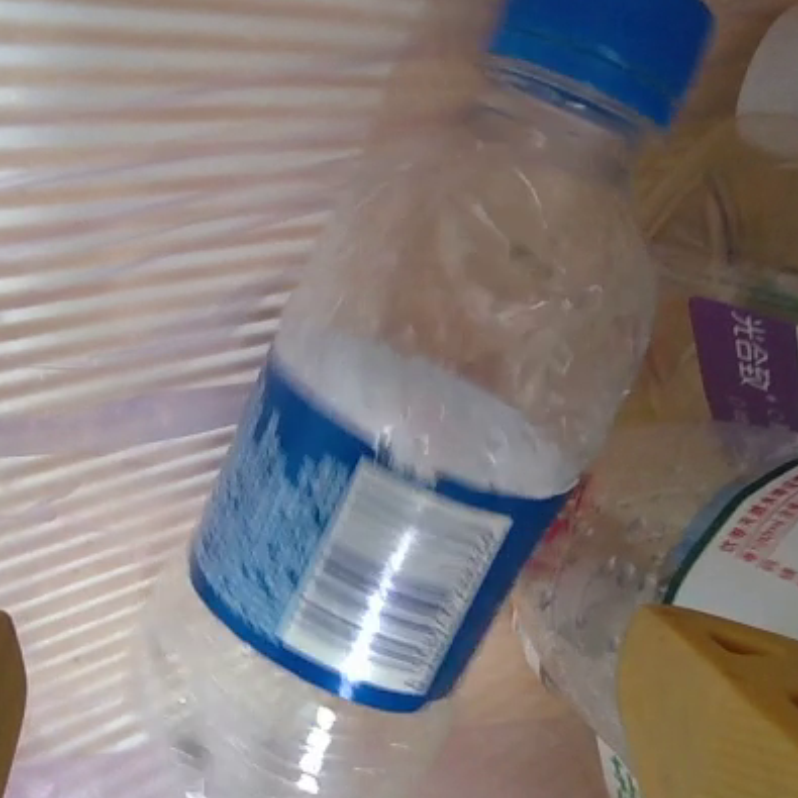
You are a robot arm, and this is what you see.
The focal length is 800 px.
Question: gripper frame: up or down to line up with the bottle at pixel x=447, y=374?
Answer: up

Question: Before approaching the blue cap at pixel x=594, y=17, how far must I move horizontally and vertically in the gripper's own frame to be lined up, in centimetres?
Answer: right 3.8 cm; up 6.7 cm

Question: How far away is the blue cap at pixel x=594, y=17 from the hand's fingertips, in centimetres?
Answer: about 9.3 cm

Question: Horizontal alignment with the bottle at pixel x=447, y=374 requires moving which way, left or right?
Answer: right

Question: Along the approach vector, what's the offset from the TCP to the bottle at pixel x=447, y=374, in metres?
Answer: about 0.030 m

